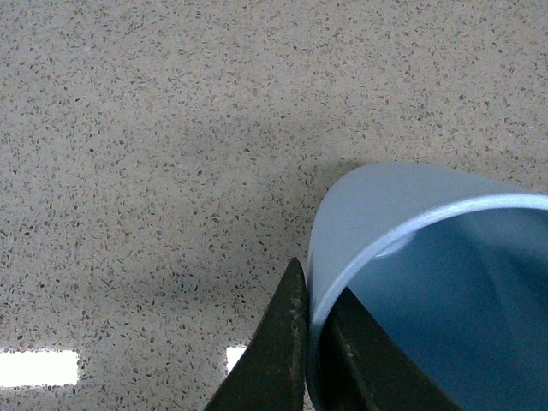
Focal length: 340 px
The spot at 134,345 vs the spot at 542,263: is the first one nearer the camera? Answer yes or no. No
The spot at 469,265 vs the spot at 187,278: is the first one nearer the camera? Answer yes or no. Yes
What's the camera's distance to the spot at 484,65, in centimetres? Round it. Digits only. 20
Please give distance of the spot at 201,94 from the spot at 542,263. I need it in centimetres. Round it. Digits only. 18
Please report the distance between the lens and the spot at 201,94. I need it in centimetres. Round it. Digits only. 20
